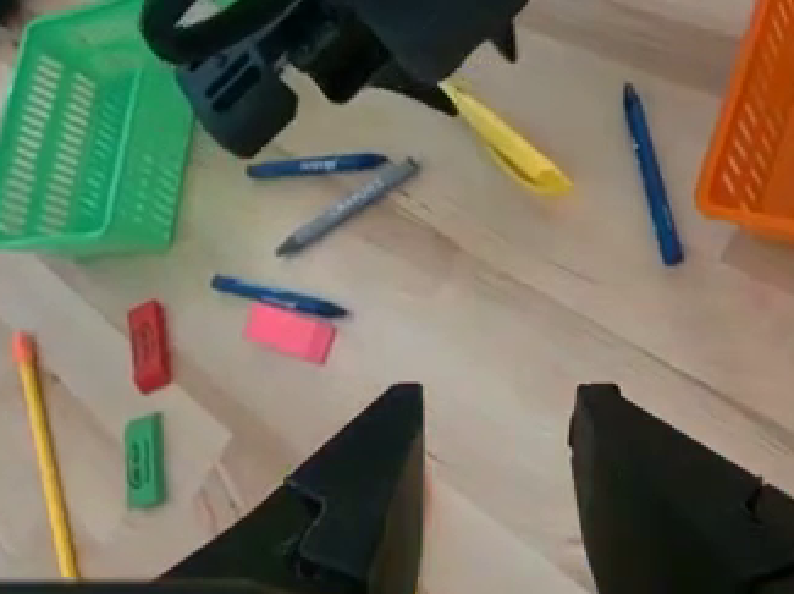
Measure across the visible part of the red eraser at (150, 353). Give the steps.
True size ≈ 5.0 cm
Edge pixels: (145, 304), (155, 389)
Apparent size = √((155 - 145)² + (389 - 304)²) = 86 px
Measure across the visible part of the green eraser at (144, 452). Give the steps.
True size ≈ 4.6 cm
Edge pixels: (143, 419), (147, 507)
Apparent size = √((147 - 143)² + (507 - 419)²) = 88 px
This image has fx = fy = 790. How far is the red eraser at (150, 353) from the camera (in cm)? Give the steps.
Distance from the camera = focal length × true size / apparent size = 790 × 5.0 / 86 = 45.9 cm
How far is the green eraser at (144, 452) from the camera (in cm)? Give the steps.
Distance from the camera = focal length × true size / apparent size = 790 × 4.6 / 88 = 41.3 cm
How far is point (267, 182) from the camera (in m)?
0.44
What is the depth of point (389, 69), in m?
0.31
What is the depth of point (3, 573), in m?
0.45
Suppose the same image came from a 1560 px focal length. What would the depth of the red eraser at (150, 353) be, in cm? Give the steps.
Distance from the camera = focal length × true size / apparent size = 1560 × 5.0 / 86 = 90.7 cm
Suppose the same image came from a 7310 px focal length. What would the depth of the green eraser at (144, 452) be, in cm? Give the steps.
Distance from the camera = focal length × true size / apparent size = 7310 × 4.6 / 88 = 382.1 cm
